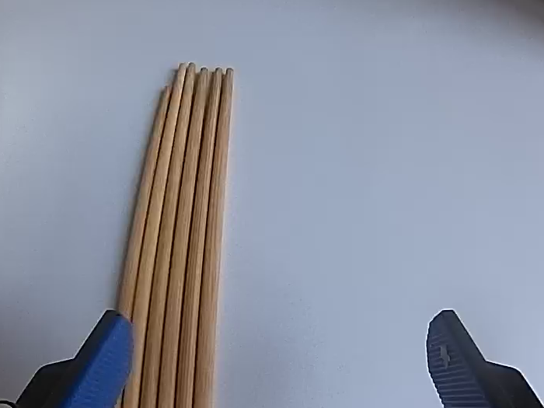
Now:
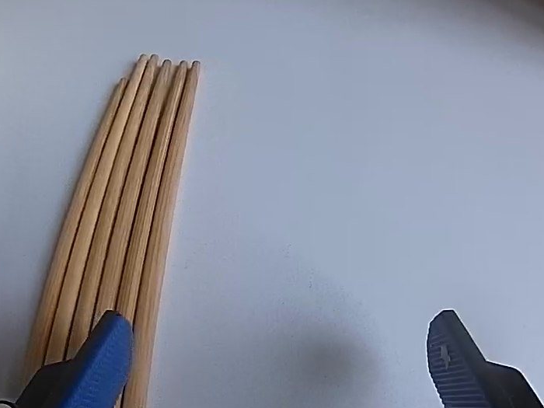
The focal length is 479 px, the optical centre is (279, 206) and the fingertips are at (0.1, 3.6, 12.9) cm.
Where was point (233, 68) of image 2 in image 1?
[261, 71]
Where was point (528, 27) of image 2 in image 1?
[521, 18]
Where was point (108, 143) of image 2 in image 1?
[162, 147]
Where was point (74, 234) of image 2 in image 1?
[142, 231]
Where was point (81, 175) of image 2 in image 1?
[142, 177]
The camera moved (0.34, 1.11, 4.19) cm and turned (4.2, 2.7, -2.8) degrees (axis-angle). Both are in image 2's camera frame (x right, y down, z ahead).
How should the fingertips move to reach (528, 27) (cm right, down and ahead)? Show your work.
In image 1: (521, 18)
Lens distortion: large, but it mostly cancels out here
Without the rotation = (521, 18) rotated by (-4.2, -2.7, 2.8) degrees = (495, 72)
Shift in y = 72 - 27 = 45 px
Pixels from centre = 72 - 206 = -134 px
Depth = (focal length * move down - pixels from centre * move ahead) / shift = (479 * 1.11 - (-134) * 4.19) / 45 = (531.69 - (-561.46)) / 45 = 1093.15 / 45 = 24.3 cm
Right of the camera ≈ 14.9 cm
Down from the camera ≈ -10.6 cm
From the fingertips = (right, down, depth) - fingertips = (14.9, -10.6, 24.3) - (0.1, 3.6, 12.9) = (14.8, -14.2, 11.4) cm
Between the fingers? no
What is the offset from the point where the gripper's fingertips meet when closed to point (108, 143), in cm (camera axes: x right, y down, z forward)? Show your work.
In image 1: (162, 147)
Lens distortion: too large to triangulate
Depth ≈ 19.3 cm
Right of the camera ≈ -7.3 cm
Down from the camera ≈ -2.7 cm
From the fingertips = (right, down, depth) - fingertips = (-7.3, -2.7, 19.3) - (0.1, 3.6, 12.9) = (-7.4, -6.3, 6.4) cm
Between the fingers? no
